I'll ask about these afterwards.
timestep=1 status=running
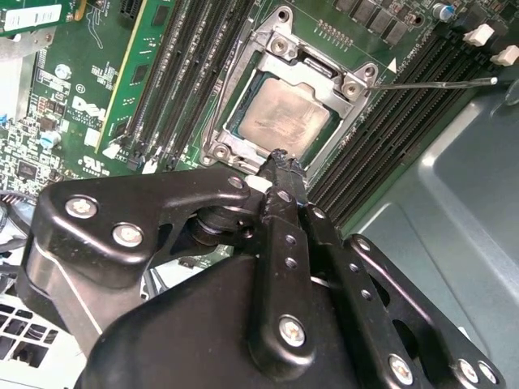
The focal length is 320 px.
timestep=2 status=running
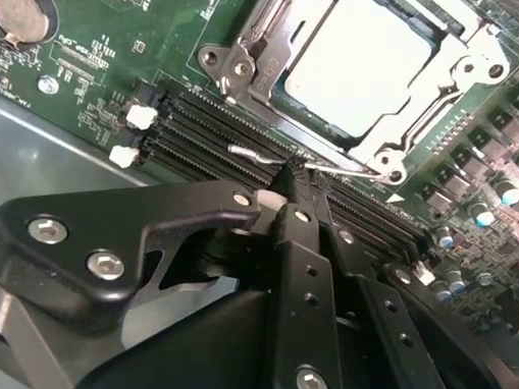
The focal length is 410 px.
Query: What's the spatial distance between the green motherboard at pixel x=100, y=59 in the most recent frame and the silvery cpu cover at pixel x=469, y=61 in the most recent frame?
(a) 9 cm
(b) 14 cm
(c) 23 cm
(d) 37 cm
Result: (b)
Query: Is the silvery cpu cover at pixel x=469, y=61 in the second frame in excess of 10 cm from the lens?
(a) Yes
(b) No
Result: (a)
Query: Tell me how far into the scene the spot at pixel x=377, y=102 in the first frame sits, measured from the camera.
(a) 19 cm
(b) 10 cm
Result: (a)
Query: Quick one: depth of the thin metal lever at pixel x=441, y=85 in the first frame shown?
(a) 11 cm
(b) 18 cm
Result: (b)
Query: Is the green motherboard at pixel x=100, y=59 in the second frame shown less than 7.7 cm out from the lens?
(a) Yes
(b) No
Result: (b)
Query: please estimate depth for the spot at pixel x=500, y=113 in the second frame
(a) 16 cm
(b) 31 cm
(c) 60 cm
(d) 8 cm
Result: (a)
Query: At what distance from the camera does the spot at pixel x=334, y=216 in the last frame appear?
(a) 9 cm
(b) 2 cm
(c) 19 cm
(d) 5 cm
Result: (c)
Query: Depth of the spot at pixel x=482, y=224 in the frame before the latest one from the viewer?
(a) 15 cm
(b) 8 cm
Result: (a)
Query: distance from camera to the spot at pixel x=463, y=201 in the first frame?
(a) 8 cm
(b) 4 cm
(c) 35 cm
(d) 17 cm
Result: (d)
